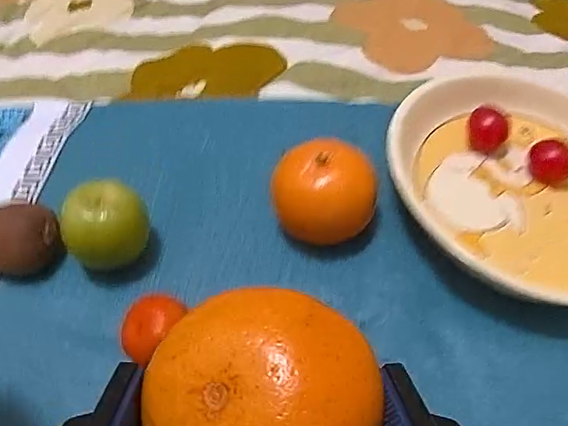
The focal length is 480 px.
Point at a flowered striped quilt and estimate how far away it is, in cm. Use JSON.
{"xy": [285, 14], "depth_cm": 79.0}
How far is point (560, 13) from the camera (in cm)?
75.4
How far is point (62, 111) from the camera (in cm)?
39.3
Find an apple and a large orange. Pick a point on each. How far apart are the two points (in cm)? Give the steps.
Apple: pixel (102, 218), depth ≈ 24.9 cm
Large orange: pixel (263, 388), depth ≈ 9.1 cm
Offset across the image ≈ 9.6 cm
Depth offset = 24.9 − 9.1 = 15.8 cm
Straight-line distance = √(offset across the image² + depth offset²) = √(9.6² + 15.8²) = 18.5 cm
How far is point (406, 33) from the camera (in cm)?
73.5
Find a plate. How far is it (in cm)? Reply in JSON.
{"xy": [436, 102], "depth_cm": 30.8}
